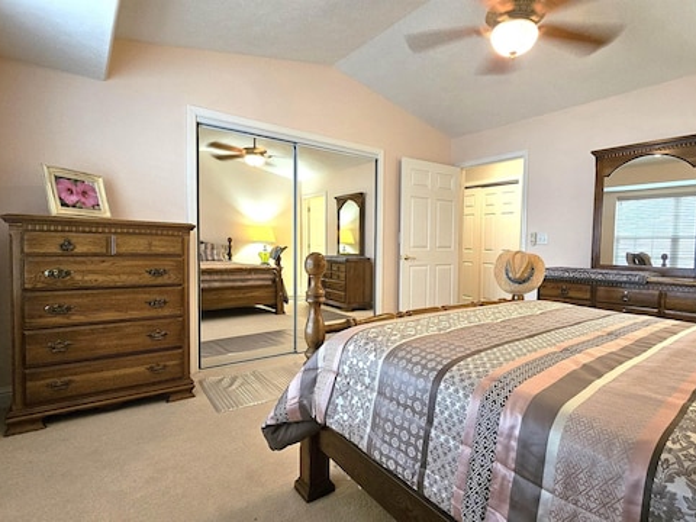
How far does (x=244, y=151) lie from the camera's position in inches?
140

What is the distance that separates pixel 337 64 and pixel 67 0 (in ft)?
7.43

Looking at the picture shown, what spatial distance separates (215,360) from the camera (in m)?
3.44

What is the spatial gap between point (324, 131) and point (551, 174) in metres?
2.33

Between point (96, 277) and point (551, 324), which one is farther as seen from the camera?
point (96, 277)

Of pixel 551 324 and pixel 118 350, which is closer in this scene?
pixel 551 324

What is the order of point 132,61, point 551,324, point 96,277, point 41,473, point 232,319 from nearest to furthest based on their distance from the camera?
point 551,324, point 41,473, point 96,277, point 132,61, point 232,319

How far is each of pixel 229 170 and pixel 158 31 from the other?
3.57 feet

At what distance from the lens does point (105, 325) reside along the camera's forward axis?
2529 millimetres

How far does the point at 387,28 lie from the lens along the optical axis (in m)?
3.02

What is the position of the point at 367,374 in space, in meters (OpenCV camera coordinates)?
(0.07, 0.37, 1.26)

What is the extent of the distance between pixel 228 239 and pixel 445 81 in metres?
2.54

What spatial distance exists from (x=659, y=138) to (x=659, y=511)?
3515 mm

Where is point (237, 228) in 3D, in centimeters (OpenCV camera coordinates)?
(-99, -30, 367)

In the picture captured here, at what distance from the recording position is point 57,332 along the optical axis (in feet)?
7.92

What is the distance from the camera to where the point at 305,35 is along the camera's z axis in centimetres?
307

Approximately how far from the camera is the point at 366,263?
4372 millimetres

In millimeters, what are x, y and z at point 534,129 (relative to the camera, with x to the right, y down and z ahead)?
(1976, -1388, 3854)

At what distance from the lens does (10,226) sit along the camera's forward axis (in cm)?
230

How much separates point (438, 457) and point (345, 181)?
3.49 m

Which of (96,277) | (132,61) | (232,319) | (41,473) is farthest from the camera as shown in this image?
(232,319)

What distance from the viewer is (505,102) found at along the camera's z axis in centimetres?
372

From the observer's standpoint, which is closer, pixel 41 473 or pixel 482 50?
pixel 41 473
